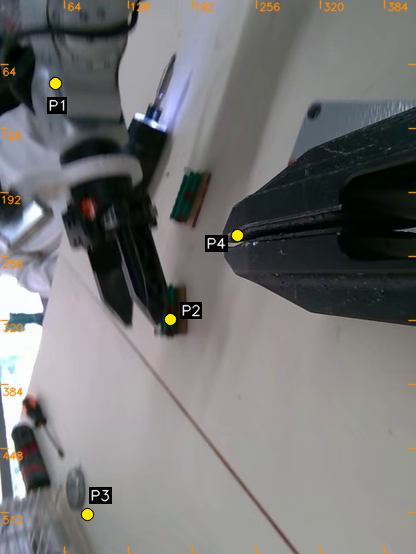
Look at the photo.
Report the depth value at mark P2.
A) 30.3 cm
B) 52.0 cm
A) 30.3 cm
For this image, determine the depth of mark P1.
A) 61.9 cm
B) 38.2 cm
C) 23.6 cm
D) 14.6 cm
C) 23.6 cm
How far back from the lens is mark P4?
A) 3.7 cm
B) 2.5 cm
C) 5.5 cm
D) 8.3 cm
D) 8.3 cm
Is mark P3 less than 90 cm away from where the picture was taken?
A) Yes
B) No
A) Yes
